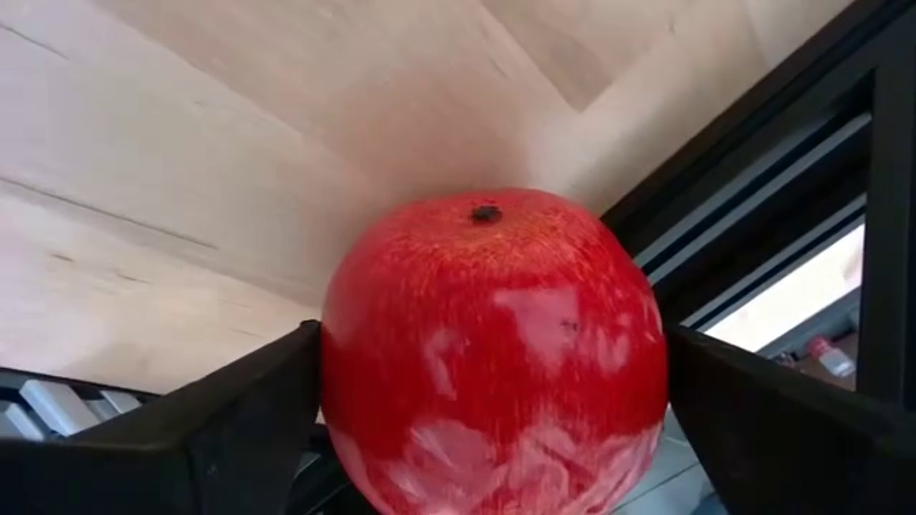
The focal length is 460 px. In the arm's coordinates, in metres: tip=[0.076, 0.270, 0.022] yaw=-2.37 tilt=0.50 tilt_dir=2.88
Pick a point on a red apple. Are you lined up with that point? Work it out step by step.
Red apple: at (494, 356)
Where the gripper would land: (499, 339)
Gap right in the image ≈ -0.010 m
Gap up in the image ≈ 0.025 m, ignoring height (the point only appears below the landing spot because of the viewpoint)
Image right, in the arm's axes = (cos(yaw), sin(yaw)) = (cos(-2.37), sin(-2.37)) = (-0.717, -0.697)
Image up, in the arm's axes = (-sin(yaw), cos(yaw)) = (0.697, -0.717)
Move = gap right × image right + gap up × image up = -0.010 × (-0.717, -0.697) + 0.025 × (0.697, -0.717) = (0.025, -0.011) m
Goal = tip + move = (0.076, 0.270) + (0.025, -0.011) = (0.101, 0.259) m
Distance to move = √(0.025² + (-0.011)²) = 0.027 m
Lined up (within 0.02 m)? 0.027 ≥ 0.02, so no
